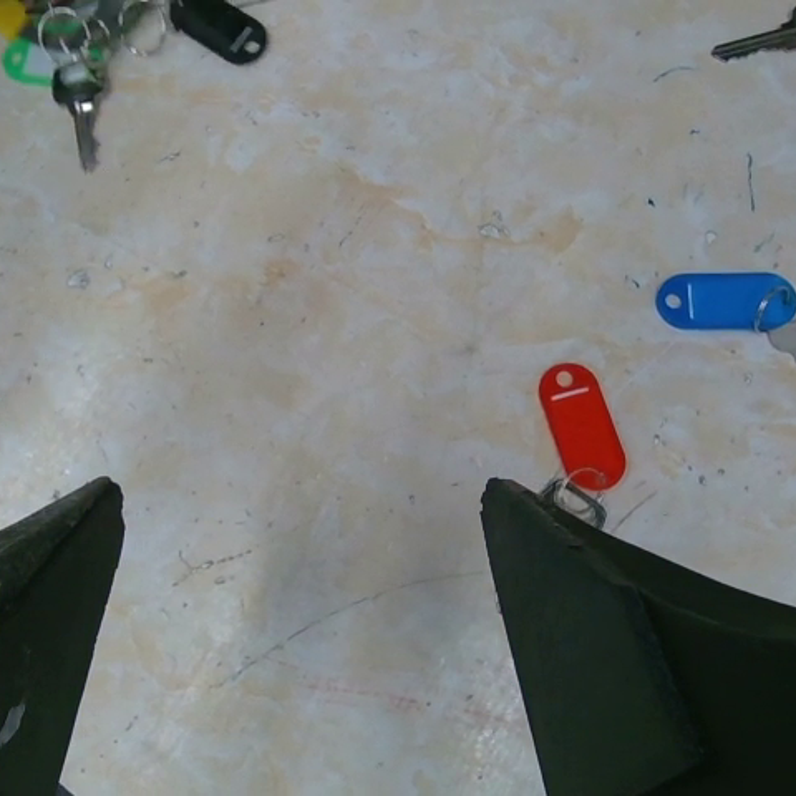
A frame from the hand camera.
Prompt: When the gripper slides sideways to push the red key at column 572, row 397, which side of the gripper trails, left or right, from the camera's view? Return JSON.
Response: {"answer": "left"}

Prompt: An arrow drawn on the photo from the red key at column 572, row 397 to the blue tag at column 757, row 302 points which way horizontally, left or right? Return JSON.
Response: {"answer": "right"}

Prompt: As the camera sees it, are both 'the gripper isn't right of the blue tag at column 757, row 302' and 'the blue tag at column 757, row 302 isn't left of the gripper' true? Return JSON.
Response: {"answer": "yes"}

